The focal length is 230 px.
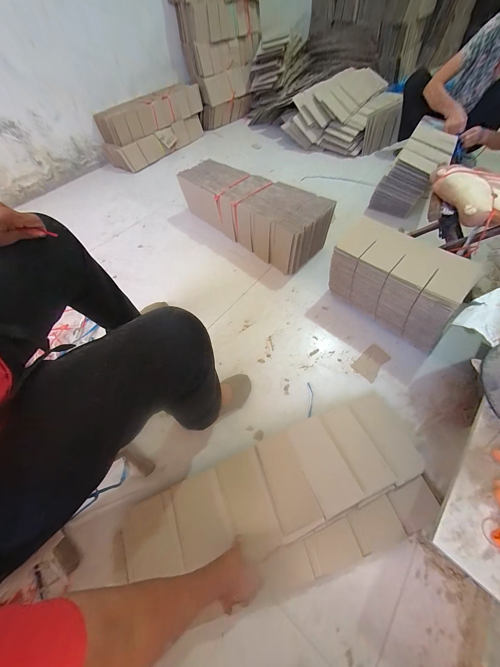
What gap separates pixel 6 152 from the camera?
1146 mm

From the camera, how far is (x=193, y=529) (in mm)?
508

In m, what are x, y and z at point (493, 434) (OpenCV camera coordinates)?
(0.444, 0.185, 0.414)

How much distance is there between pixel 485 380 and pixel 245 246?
3.147 feet

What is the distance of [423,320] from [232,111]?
1901 millimetres

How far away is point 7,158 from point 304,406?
1.841m

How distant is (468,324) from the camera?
1.799ft

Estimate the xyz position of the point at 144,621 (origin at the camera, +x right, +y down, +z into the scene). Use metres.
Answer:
(-0.112, 0.305, 0.241)

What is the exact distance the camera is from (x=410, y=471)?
1.822 feet

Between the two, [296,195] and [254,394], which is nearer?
[254,394]

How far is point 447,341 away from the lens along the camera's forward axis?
744 mm

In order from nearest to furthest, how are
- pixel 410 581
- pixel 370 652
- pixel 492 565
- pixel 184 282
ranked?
1. pixel 492 565
2. pixel 370 652
3. pixel 410 581
4. pixel 184 282

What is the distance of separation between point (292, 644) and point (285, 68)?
256.9 cm

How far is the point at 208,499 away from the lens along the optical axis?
54.3 cm

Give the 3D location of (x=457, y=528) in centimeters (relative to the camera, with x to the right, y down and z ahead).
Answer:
(32.0, 30.0, 35.0)

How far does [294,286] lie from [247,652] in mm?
956

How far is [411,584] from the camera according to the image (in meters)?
0.476

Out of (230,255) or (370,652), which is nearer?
(370,652)

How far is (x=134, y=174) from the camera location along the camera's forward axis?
56.13 inches

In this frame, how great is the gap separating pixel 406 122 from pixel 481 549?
1.861 meters

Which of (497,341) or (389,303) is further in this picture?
(389,303)

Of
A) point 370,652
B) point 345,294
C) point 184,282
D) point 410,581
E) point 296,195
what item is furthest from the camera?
point 184,282

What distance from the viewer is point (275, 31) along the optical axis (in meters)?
1.443
